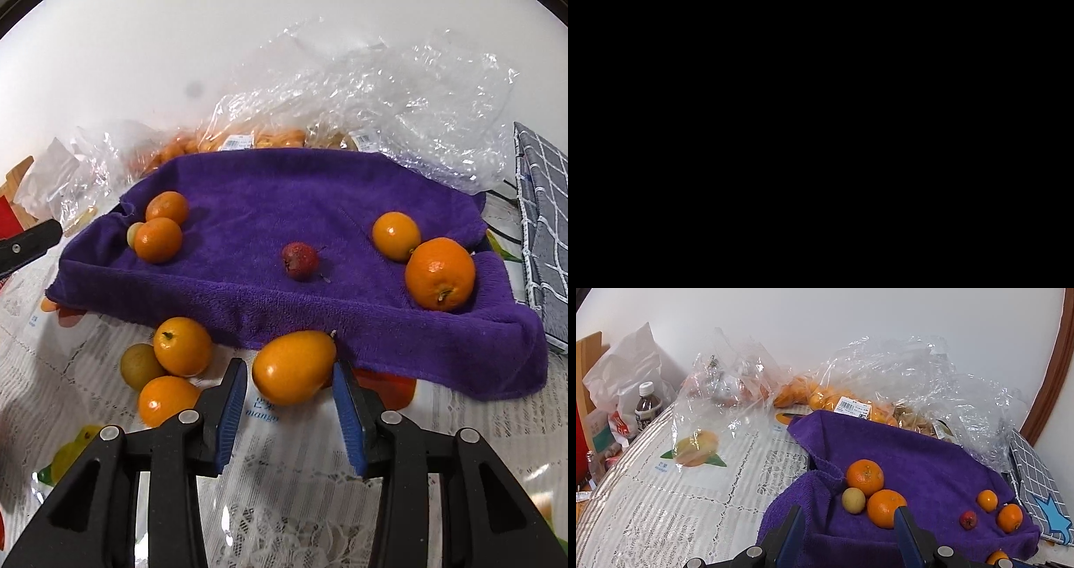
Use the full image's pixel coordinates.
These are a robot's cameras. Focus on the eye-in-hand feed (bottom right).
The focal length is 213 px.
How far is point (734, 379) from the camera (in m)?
0.251
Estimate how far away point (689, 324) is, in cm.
31.5
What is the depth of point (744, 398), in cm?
25.3
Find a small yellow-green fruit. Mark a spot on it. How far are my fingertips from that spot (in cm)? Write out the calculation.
Where the fingertips would meet: pixel (848, 511), depth ≈ 13.1 cm
Small yellow-green fruit: pixel (853, 500), depth ≈ 19.8 cm
Forward = object depth - fingertip depth = 19.8 - 13.1 = 6.7 cm
Right of the fingertips ≈ 0.4 cm
Down from the fingertips ≈ 0.7 cm
Straight-line distance = √(forward² + right² + down²) = √(6.7² + 0.4² + 0.7²) = 6.7 cm
